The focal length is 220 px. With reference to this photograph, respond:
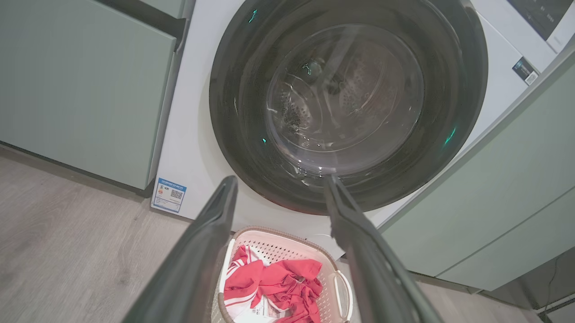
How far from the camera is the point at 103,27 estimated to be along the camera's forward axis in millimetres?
353

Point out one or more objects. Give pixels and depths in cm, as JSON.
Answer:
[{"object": "door", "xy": [345, 103], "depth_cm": 46.3}, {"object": "basket", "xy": [288, 237], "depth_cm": 59.3}]

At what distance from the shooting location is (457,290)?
1001 mm

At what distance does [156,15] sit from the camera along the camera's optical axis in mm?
346

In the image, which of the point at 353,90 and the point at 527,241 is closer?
the point at 353,90

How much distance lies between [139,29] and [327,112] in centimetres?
36.8

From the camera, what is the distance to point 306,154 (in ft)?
1.756

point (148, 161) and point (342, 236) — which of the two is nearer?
point (342, 236)

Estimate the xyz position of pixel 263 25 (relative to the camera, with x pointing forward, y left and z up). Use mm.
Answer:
(335, 35, 195)

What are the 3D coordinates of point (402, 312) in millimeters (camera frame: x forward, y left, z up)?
(54, -29, -40)

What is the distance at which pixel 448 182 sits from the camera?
553 mm

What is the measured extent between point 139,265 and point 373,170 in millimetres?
594

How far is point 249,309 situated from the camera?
0.534m

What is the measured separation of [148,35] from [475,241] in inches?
41.57

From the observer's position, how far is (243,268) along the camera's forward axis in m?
0.532

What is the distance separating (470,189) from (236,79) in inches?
25.25

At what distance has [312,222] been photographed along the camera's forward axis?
2.086 ft

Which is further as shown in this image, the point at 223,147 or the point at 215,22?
the point at 223,147
